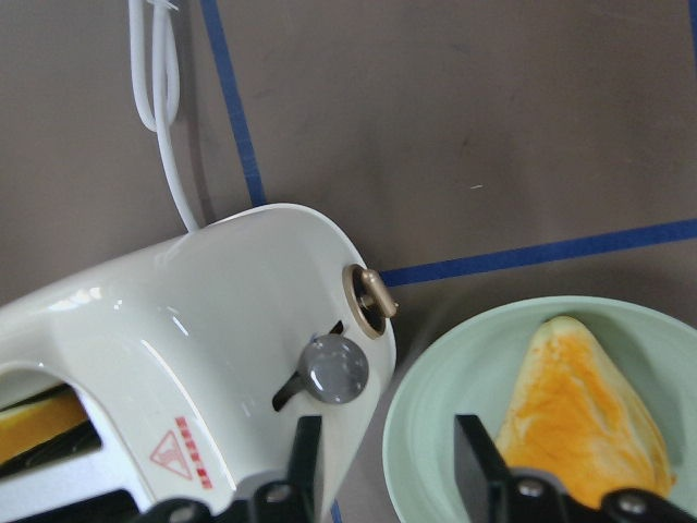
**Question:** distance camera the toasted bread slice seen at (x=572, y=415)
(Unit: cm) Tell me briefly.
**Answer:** Approximately 24.1 cm.

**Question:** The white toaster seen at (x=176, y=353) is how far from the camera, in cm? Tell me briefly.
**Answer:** I'd say 15.0 cm.

